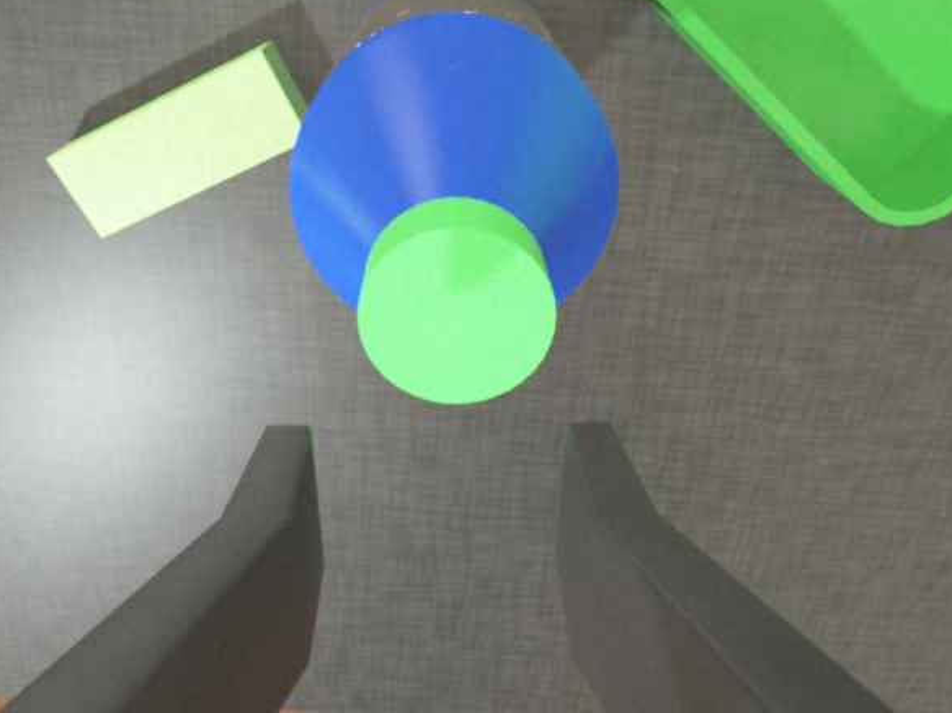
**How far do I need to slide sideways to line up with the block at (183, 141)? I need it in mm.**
To line the gripper up with the block at (183, 141), it needs to move 85 mm to the left.

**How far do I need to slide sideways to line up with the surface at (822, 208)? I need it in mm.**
To line the gripper up with the surface at (822, 208), it needs to move 145 mm to the right.

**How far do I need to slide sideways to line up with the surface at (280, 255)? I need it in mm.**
To line the gripper up with the surface at (280, 255), it needs to move 60 mm to the left.

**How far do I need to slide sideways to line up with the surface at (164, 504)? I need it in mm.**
To line the gripper up with the surface at (164, 504), it needs to move 124 mm to the left.

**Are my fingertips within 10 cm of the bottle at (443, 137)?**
yes

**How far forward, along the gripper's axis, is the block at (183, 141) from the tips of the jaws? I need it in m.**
The approach-axis offset between the TCP and the block at (183, 141) is 0.199 m.

